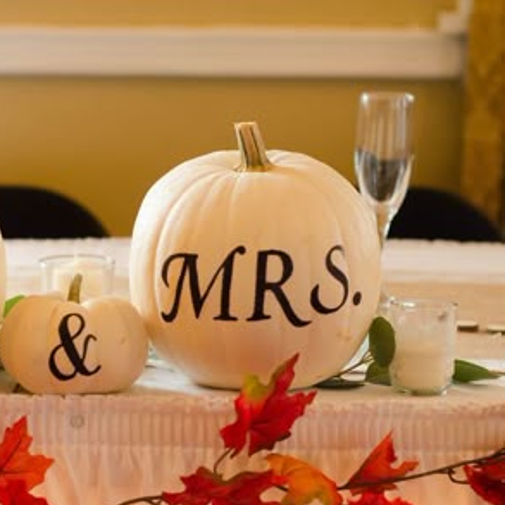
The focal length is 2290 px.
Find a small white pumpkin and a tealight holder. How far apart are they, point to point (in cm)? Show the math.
Small white pumpkin: pixel (254, 264), depth ~ 174.4 cm
Tealight holder: pixel (423, 345), depth ~ 178.1 cm
Difference across the image ~ 14.8 cm
Depth difference = 178.1 - 174.4 = 3.7 cm
Straight-line distance = sqrt(difference across the image**2 + depth difference**2) = sqrt(14.8**2 + 3.7**2) = 15.3 cm
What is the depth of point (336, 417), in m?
1.750
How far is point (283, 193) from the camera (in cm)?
176.7
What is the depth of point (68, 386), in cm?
175.7
